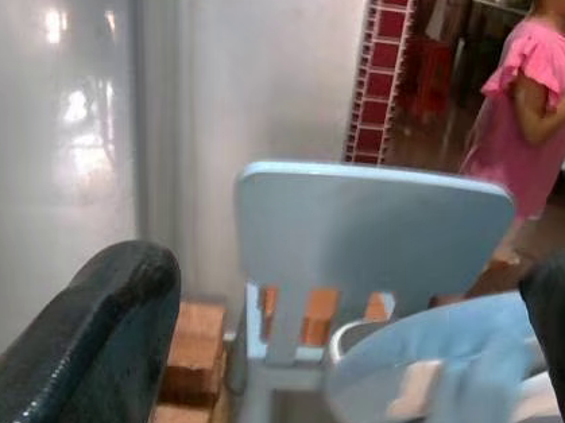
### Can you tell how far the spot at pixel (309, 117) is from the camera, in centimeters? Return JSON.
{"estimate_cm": 102.4}

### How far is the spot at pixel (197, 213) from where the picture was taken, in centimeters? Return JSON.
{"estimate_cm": 110.4}

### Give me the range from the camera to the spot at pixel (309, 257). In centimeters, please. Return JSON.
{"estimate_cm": 74.2}

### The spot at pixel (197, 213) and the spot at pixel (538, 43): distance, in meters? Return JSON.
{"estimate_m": 0.721}

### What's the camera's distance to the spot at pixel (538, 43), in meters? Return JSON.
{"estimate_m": 0.992}

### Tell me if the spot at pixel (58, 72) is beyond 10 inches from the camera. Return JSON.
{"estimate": true}

